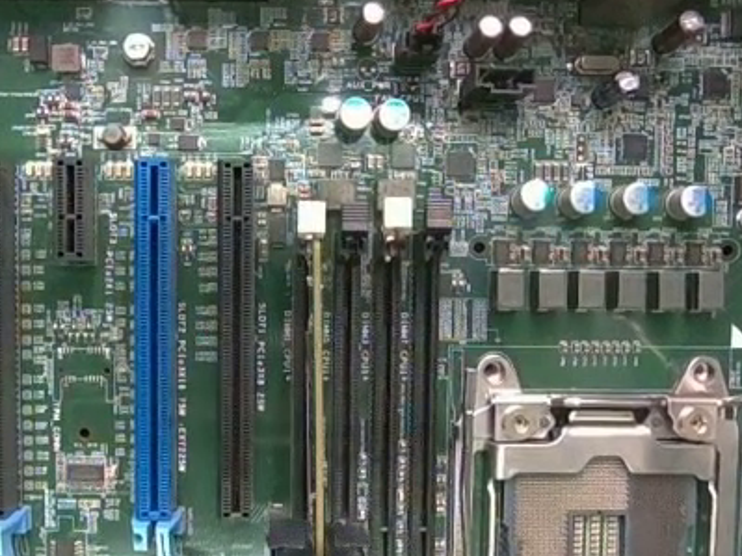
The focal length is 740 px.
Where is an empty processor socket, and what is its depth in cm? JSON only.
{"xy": [599, 519], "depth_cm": 19.2}
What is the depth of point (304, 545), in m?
0.137
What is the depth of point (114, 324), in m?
0.191
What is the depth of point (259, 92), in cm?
18.9
